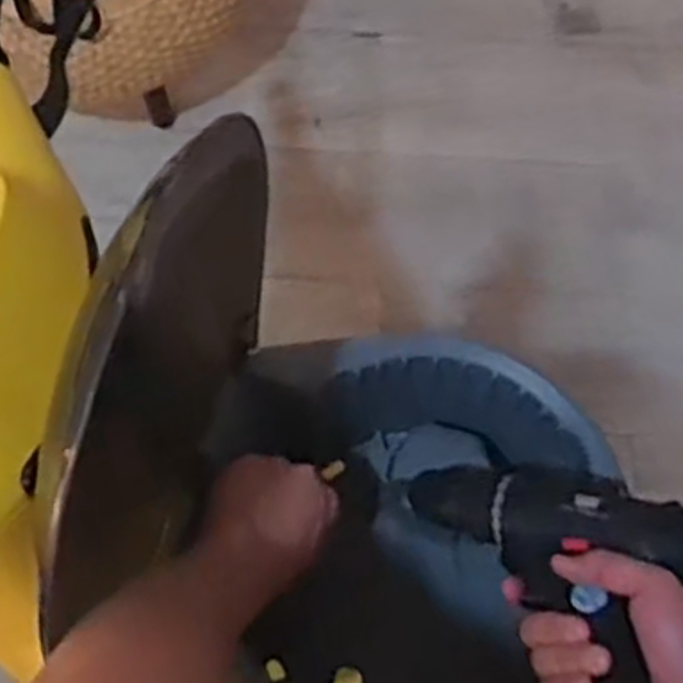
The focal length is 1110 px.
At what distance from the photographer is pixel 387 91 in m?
1.853

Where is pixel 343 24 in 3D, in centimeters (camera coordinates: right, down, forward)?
(0.5, -53.6, 182.8)

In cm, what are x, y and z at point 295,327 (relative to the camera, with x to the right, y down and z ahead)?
(-6.6, -2.2, 156.2)

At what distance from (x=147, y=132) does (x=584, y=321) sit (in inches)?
28.58

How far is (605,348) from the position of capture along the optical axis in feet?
5.753

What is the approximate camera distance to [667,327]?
175.2cm

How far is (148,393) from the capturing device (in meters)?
0.708

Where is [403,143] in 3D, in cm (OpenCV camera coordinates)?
(9.7, -31.1, 172.8)

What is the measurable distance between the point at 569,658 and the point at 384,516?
0.848 ft

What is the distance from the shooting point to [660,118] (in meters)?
1.758

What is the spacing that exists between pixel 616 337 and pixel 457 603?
37.88 inches

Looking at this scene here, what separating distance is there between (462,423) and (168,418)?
0.241 meters

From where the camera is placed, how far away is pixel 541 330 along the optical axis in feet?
5.775

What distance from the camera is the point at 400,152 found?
1.728 meters

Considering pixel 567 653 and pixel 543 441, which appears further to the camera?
pixel 543 441

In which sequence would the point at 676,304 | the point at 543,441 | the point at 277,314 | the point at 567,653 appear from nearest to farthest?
the point at 567,653 → the point at 543,441 → the point at 277,314 → the point at 676,304

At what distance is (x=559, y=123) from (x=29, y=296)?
1.309 meters

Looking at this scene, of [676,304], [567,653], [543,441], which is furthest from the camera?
[676,304]

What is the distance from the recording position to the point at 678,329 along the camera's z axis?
1751 millimetres

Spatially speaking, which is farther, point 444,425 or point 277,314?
point 277,314

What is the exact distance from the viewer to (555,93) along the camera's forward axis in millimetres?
1803

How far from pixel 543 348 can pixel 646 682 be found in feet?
3.699
